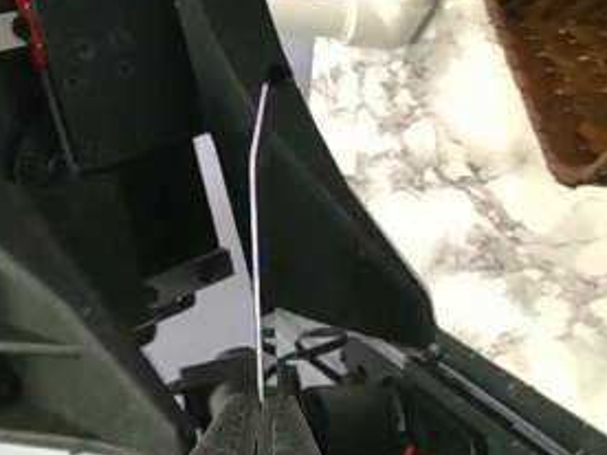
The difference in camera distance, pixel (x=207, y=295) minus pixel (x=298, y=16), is 0.289 m.
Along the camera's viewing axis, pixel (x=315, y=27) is 0.542 m out.
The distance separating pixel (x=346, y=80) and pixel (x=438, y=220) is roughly 0.186 m.
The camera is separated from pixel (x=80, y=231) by 0.224 m.
